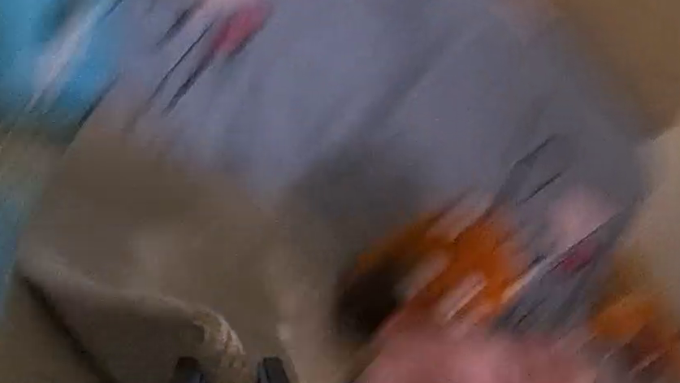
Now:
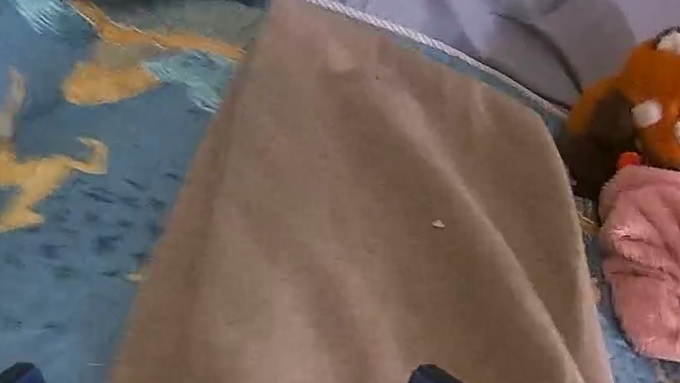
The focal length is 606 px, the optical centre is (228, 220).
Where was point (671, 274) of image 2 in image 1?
out of view
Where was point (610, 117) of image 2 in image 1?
[393, 267]
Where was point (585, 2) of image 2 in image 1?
[395, 155]
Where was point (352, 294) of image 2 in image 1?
out of view
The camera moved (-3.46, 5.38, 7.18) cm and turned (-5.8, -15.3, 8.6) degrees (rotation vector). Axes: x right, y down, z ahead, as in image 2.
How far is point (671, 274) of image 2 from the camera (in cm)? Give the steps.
Same point in image 1: out of view, so can't triangulate
Estimated depth ≈ 42.1 cm
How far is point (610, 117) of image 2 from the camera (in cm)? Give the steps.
Same point in image 1: (393, 267)
Lens distortion: too large to triangulate
Estimated depth ≈ 52.8 cm
